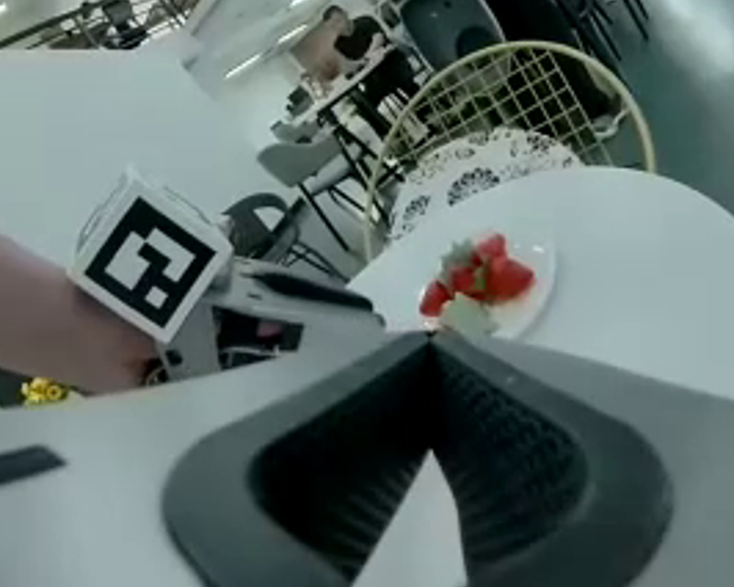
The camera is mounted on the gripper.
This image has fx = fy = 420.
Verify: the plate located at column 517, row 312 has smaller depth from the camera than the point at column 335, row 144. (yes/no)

yes

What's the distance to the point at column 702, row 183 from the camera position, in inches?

approx. 39 in

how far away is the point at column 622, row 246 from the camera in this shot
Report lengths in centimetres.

approx. 27 cm

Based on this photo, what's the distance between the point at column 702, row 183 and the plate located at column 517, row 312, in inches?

approx. 47 in

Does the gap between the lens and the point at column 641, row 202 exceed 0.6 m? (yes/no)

no

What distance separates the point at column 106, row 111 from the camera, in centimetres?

approx. 302 cm

